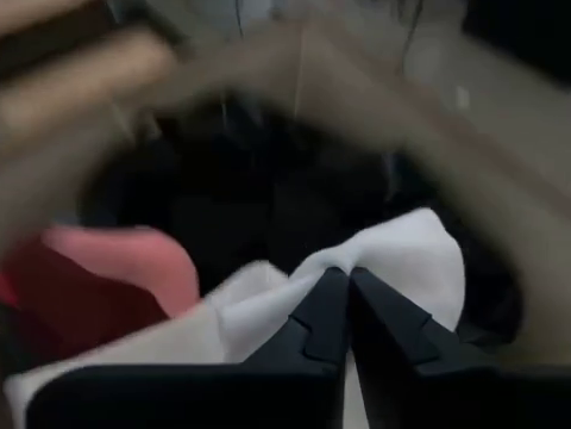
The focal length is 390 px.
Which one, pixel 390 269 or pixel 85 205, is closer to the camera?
pixel 390 269

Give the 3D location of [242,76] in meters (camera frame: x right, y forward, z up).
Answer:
(-0.029, 0.263, 0.093)

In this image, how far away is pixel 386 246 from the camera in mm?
125

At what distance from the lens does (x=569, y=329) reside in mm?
234

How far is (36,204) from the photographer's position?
220mm

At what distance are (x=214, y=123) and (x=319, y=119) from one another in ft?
0.279

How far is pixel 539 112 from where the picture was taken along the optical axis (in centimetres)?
156.8

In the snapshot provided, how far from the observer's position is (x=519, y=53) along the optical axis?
164.6 centimetres

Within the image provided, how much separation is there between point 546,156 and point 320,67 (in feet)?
5.093

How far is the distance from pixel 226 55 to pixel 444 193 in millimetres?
171

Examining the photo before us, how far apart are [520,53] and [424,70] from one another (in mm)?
444

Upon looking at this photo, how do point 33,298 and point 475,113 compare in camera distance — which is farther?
point 475,113

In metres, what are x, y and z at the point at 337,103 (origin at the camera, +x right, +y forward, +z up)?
(0.038, 0.284, 0.082)

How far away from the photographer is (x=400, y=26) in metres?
1.773

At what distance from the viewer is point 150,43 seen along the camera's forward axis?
0.523m

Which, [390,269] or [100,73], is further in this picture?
[100,73]

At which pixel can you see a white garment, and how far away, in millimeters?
[402,262], 126 millimeters

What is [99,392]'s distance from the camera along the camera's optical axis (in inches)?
1.45
